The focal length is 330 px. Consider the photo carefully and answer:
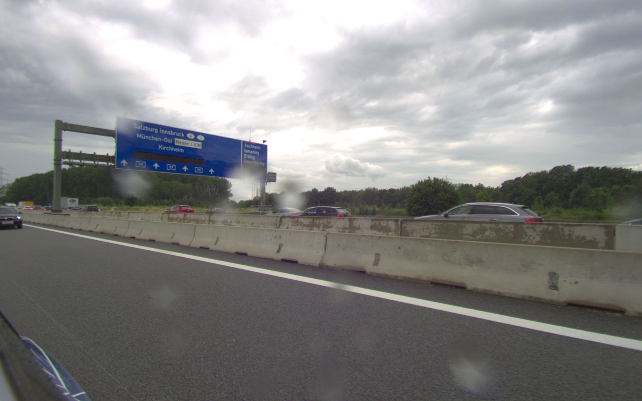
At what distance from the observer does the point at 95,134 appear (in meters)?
36.6

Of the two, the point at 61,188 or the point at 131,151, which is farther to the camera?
the point at 131,151

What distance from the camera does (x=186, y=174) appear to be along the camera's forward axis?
42694mm

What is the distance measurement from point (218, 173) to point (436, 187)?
1371 inches

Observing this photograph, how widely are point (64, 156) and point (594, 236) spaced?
42242 millimetres

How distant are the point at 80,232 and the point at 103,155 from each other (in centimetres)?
1976

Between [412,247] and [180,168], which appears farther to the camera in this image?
[180,168]

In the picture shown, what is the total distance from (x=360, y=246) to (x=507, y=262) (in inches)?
109

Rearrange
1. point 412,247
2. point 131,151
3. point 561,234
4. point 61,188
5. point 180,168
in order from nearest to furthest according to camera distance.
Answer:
point 412,247 → point 561,234 → point 61,188 → point 131,151 → point 180,168

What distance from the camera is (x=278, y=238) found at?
8.85 m

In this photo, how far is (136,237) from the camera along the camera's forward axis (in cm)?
1459

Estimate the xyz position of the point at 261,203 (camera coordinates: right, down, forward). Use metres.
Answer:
(-8.86, 0.61, 54.30)

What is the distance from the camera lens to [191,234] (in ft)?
38.8

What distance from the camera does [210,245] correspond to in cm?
1075

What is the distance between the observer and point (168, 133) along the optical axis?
134ft

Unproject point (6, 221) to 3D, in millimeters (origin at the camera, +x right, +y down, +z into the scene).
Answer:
(-21755, 1537, 23464)

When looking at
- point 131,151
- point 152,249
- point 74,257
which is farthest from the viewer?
point 131,151

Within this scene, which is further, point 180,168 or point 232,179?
point 232,179

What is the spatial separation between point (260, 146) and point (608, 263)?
49758mm

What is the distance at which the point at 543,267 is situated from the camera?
500 centimetres

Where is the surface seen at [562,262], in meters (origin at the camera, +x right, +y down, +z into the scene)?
(3.60, 0.90, 4.88)

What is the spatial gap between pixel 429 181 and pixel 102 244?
52.8 m

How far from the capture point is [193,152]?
4347 cm
